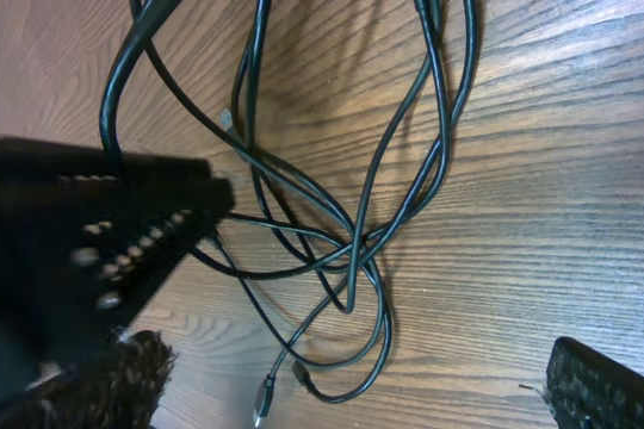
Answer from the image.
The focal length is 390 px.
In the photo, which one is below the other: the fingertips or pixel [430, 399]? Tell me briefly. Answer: In the photo, pixel [430, 399] is below the fingertips.
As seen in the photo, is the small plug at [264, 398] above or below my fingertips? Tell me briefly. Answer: The small plug at [264, 398] appears below the fingertips in the photo.
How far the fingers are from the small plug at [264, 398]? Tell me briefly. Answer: approx 12.7 inches
